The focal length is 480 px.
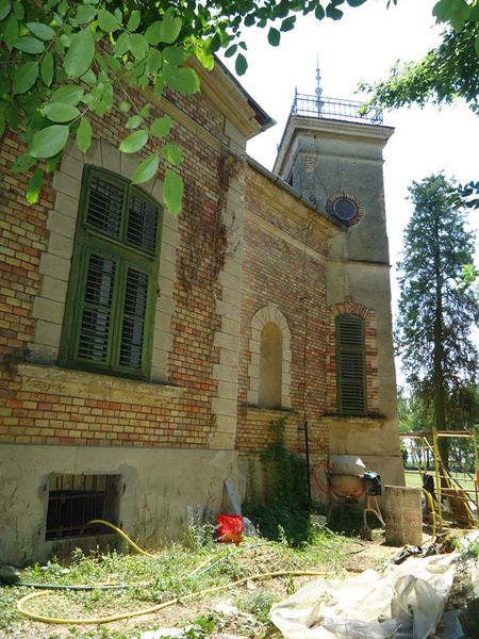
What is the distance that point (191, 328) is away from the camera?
23.0 feet

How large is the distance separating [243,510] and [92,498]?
10.8 feet

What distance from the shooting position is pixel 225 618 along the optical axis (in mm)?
3727

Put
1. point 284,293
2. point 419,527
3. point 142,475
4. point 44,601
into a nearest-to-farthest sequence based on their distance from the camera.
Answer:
point 44,601 → point 142,475 → point 419,527 → point 284,293

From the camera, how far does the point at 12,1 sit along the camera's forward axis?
2.57 meters

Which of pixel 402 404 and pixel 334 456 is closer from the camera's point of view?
pixel 334 456

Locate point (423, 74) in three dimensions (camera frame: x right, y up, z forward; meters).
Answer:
(3.15, 4.22, 8.30)

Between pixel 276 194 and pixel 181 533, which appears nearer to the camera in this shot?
pixel 181 533

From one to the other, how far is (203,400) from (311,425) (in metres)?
4.40

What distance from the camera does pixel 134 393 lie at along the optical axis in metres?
5.98

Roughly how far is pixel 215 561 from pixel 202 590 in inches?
34.3

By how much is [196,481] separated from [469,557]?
340cm

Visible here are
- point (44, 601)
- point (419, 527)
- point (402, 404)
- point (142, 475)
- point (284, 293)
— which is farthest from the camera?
point (402, 404)

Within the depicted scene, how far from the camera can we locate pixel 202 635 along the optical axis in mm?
3355

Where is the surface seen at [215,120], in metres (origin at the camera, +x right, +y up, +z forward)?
(-0.40, 3.33, 8.11)

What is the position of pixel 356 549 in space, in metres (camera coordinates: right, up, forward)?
(1.91, -3.75, 7.89)

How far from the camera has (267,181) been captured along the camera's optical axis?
10.5 metres

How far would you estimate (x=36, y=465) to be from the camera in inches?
192

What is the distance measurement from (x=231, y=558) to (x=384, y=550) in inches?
155

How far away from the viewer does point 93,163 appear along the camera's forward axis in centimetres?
601

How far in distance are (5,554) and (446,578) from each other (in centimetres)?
391

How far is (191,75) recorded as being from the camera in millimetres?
2025

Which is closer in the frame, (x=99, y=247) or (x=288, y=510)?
(x=99, y=247)
